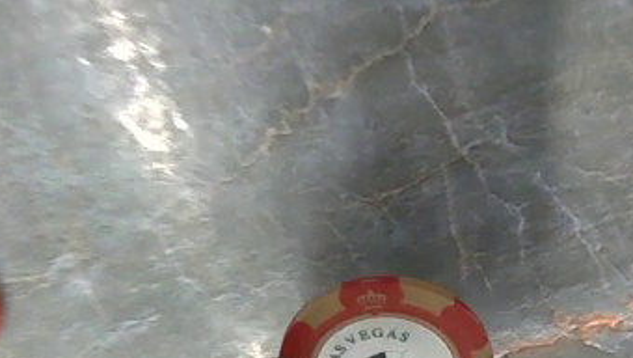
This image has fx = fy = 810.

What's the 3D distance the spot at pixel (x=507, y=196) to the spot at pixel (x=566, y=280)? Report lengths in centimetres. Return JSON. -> {"value_cm": 2.3}
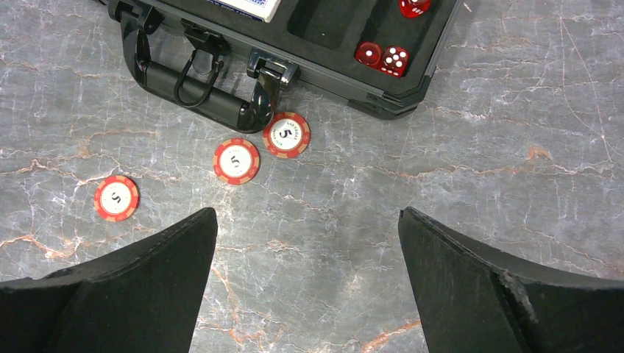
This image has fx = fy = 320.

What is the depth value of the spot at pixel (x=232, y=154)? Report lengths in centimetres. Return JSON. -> {"value_cm": 27.0}
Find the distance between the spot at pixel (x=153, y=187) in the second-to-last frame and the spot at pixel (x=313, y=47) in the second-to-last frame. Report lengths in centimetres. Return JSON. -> {"value_cm": 4.0}
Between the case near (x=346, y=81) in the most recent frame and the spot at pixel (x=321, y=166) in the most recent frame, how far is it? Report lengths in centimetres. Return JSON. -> {"value_cm": 7.6}
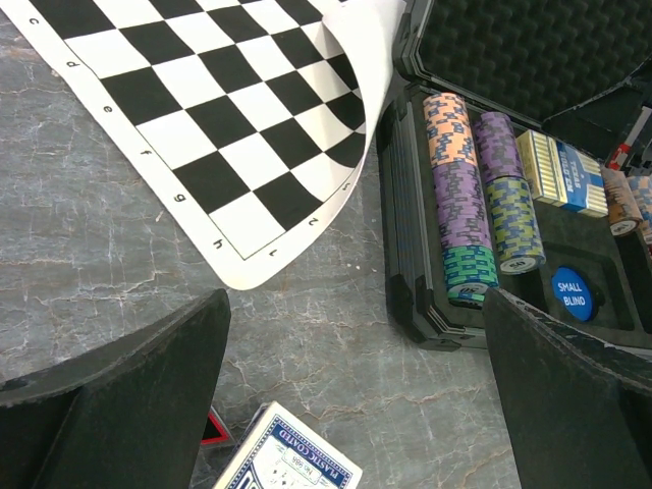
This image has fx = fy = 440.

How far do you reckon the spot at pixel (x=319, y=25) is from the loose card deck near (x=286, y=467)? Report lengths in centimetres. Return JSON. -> {"value_cm": 36.8}
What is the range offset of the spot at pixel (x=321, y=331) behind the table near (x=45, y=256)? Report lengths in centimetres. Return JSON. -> {"value_cm": 4.6}
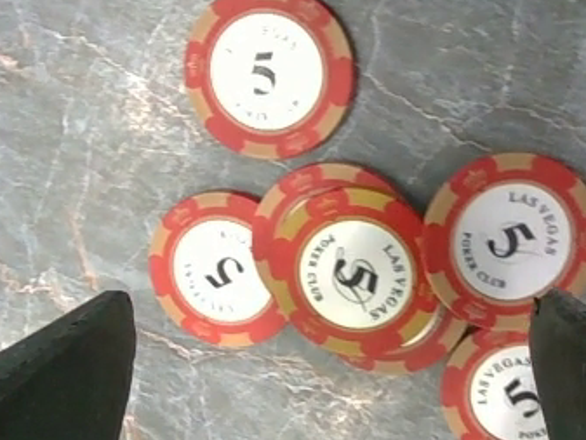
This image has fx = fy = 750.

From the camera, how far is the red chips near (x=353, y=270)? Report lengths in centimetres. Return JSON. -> {"value_cm": 17.0}
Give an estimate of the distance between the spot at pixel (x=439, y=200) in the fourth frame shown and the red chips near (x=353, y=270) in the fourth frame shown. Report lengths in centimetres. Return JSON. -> {"value_cm": 2.6}
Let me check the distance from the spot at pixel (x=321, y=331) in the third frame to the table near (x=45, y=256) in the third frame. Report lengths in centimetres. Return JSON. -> {"value_cm": 15.9}
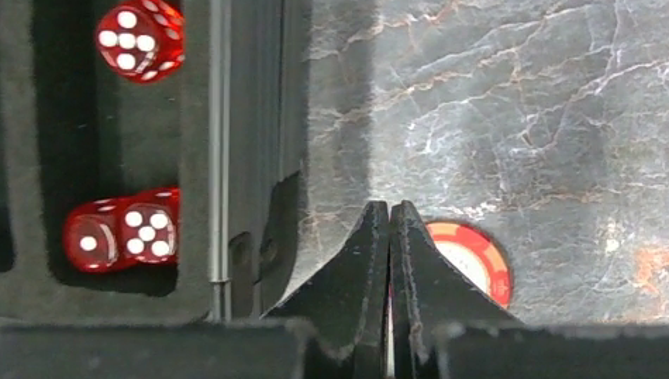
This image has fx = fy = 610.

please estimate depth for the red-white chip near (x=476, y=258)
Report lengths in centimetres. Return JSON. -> {"value_cm": 18.6}
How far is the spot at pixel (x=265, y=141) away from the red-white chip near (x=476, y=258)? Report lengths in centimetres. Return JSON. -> {"value_cm": 7.3}
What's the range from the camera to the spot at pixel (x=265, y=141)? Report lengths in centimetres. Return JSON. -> {"value_cm": 17.1}
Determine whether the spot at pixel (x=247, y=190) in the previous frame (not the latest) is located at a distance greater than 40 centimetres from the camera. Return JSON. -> {"value": false}
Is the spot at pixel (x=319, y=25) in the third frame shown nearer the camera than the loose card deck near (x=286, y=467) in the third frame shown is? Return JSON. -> {"value": false}
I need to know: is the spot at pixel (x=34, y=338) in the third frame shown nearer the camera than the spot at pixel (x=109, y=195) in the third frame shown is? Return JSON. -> {"value": true}
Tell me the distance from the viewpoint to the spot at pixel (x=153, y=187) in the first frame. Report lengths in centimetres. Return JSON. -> {"value_cm": 15.1}
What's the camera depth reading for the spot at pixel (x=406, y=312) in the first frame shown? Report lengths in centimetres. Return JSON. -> {"value_cm": 13.9}
